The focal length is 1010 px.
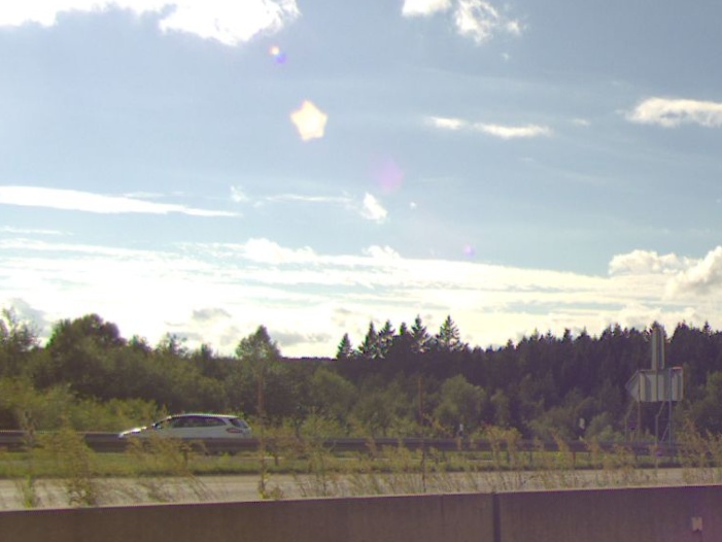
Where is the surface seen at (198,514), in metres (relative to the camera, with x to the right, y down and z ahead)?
(-0.91, 1.35, 6.10)

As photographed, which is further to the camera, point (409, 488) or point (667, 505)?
point (409, 488)

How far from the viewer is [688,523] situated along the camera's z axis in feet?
23.3

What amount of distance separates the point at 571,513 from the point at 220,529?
2335 mm

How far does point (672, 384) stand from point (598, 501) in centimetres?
2422

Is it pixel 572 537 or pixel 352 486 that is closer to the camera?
pixel 572 537

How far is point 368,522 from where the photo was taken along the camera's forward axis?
6.36 meters

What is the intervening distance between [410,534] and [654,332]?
25.9 m

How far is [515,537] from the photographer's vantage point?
262 inches

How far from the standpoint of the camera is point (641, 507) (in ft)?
22.9

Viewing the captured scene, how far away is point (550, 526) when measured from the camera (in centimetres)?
674

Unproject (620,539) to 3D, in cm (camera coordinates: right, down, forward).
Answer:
(181, 182, 689)

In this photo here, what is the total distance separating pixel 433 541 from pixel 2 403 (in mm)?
48248

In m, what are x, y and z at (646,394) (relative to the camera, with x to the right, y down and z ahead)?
(8.98, 3.70, 31.24)

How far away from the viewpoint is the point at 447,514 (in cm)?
654

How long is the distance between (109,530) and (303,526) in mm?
1057

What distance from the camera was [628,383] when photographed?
3220 centimetres

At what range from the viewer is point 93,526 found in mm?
5992

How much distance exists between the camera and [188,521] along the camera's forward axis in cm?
610

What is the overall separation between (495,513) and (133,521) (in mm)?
2237
